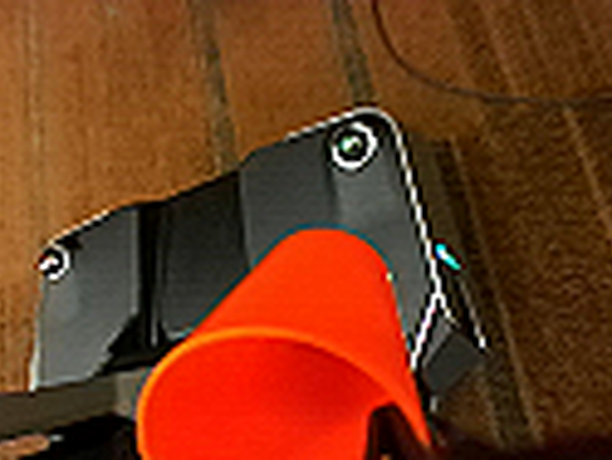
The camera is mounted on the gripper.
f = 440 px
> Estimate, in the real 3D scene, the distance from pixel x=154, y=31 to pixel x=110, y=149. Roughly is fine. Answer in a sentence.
The real-world distance between pixel x=154, y=31 and pixel x=110, y=149 is approximately 0.31 m.
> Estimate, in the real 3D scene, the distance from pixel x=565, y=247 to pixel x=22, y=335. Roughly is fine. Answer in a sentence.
The real-world distance between pixel x=565, y=247 and pixel x=22, y=335 is approximately 1.29 m.
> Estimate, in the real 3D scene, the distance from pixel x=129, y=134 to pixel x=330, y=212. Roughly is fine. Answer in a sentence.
The real-world distance between pixel x=129, y=134 and pixel x=330, y=212 is approximately 0.79 m.
